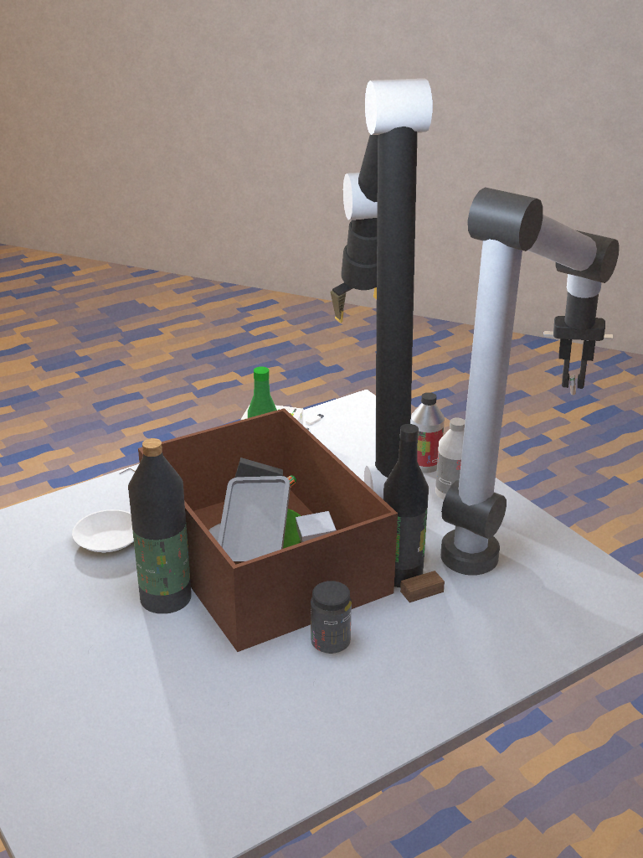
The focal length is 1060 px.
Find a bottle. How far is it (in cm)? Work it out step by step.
Position in the image: (159, 532)
Endpoints: (132, 528), (185, 523)
Size in the image = sqrt((185 - 132)^2 + (528 - 523)^2) = 53 px
Physical size ≈ 8.6 cm
Distance = focal length * physical size / size in the image = 1060 * 8.6 / 53 = 172.0 cm
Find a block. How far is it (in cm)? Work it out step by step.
Position in the image: (422, 586)
Endpoints: (401, 592), (443, 580)
Size in the image = sqrt((443 - 401)^2 + (592 - 580)^2) = 44 px
Physical size ≈ 7.6 cm
Distance = focal length * physical size / size in the image = 1060 * 7.6 / 44 = 183.1 cm
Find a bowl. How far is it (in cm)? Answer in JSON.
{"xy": [104, 530], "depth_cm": 199.1}
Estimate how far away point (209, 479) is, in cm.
203.4
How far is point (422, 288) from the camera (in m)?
4.77
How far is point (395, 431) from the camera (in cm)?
187.6
